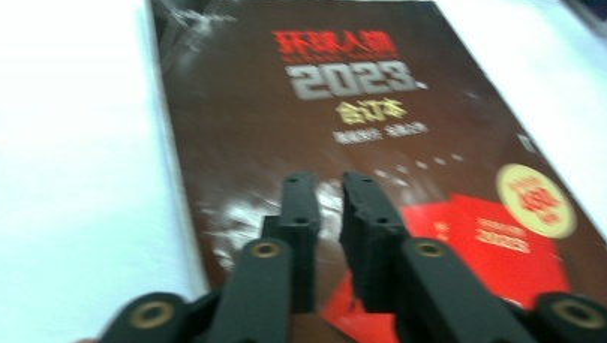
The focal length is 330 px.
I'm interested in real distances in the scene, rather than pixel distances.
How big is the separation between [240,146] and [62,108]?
75mm

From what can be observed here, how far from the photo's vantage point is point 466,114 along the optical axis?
20.2cm

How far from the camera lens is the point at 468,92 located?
0.702 ft

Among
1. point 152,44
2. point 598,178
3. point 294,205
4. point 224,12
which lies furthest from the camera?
point 598,178

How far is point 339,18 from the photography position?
21.4cm

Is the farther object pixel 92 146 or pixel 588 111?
pixel 588 111

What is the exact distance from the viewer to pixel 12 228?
0.110 metres

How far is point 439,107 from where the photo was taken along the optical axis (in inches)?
7.81

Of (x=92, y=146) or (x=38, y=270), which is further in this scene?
(x=92, y=146)

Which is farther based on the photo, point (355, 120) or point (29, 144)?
point (355, 120)

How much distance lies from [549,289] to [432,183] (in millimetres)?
73

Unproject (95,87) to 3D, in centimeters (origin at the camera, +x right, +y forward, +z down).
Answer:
(-9.3, 14.4, -3.7)

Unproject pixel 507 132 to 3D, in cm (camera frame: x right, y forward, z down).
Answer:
(12.9, 20.5, -2.5)

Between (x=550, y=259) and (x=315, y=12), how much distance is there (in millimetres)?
194

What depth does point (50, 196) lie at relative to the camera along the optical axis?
0.118 m

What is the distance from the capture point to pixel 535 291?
152mm

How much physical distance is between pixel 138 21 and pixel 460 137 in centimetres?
18.9

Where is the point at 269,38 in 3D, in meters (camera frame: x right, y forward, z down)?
(-0.020, 0.187, -0.076)

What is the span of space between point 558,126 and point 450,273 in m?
0.228

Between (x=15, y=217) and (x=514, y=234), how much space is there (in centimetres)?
21.7

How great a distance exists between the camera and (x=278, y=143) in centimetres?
15.4

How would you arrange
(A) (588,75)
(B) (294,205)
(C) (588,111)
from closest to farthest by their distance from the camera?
(B) (294,205) → (C) (588,111) → (A) (588,75)

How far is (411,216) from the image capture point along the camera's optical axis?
0.154 m
